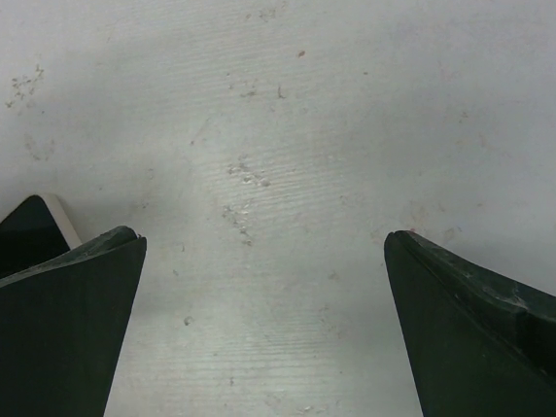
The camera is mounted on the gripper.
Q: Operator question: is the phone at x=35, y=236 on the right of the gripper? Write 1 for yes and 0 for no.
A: 0
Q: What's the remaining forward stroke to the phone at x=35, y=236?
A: 7.2 cm.
